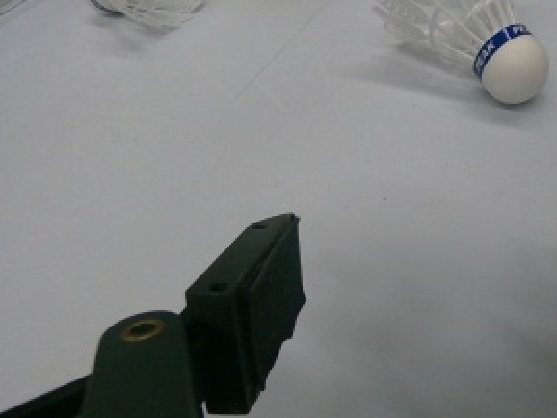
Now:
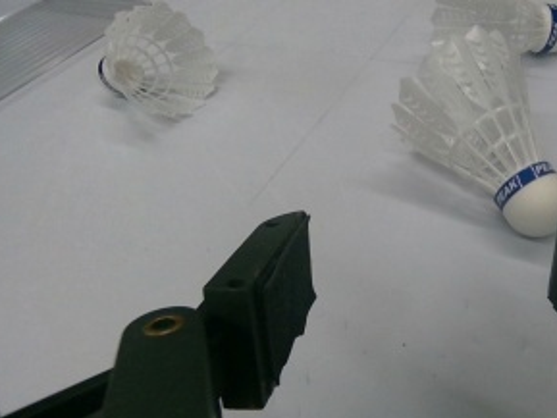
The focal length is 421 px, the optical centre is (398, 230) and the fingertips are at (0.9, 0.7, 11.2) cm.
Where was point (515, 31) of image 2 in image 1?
out of view
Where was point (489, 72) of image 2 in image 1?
out of view
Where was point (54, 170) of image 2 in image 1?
[44, 80]
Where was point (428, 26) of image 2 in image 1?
out of view
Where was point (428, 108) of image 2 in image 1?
out of view
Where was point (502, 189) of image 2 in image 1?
[479, 54]
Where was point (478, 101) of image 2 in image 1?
out of view
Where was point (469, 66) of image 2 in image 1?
out of view
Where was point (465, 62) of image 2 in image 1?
out of view
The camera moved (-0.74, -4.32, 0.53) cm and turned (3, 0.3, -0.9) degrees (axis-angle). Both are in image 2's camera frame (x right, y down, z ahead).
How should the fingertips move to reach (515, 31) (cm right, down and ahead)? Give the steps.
Match in image 1: out of view, so can't triangulate
Depth by eye ≈ 22.2 cm
Right of the camera = (x - centre x) · depth / focal length = (515 - 398) · 22.2 / 421 = 6.2 cm
Down from the camera = (y - centre y) · depth / focal length = (31 - 230) · 22.2 / 421 = -10.5 cm
From the fingertips = (right, down, depth) - fingertips = (6.2, -10.5, 22.2) - (0.9, 0.7, 11.2) = (5.3, -11.2, 11.0) cm
Between the fingers? no
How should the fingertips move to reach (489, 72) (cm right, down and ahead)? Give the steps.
Match in image 1: out of view, so can't triangulate
Depth by eye ≈ 16.1 cm
Right of the camera = (x - centre x) · depth / focal length = (489 - 398) · 16.1 / 421 = 3.5 cm
Down from the camera = (y - centre y) · depth / focal length = (72 - 230) · 16.1 / 421 = -6.0 cm
From the fingertips = (right, down, depth) - fingertips = (3.5, -6.0, 16.1) - (0.9, 0.7, 11.2) = (2.6, -6.7, 4.9) cm
Between the fingers? no
